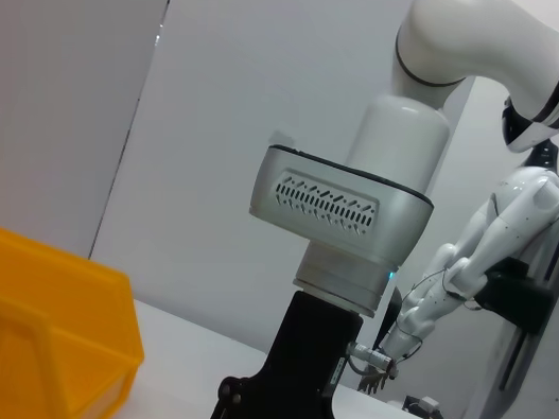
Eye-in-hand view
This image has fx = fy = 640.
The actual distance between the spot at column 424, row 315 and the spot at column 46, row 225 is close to 133.5cm.
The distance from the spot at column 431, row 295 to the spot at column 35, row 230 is 136.4cm.
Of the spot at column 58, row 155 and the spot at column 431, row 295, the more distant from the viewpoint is the spot at column 431, row 295.
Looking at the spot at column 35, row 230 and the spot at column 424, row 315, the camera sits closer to the spot at column 35, row 230.
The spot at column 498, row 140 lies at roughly 239.3cm from the camera.
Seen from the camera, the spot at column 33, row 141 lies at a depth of 69.4cm.
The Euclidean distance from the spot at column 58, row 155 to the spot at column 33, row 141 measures 3.6cm.
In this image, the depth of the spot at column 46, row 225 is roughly 76.4cm.
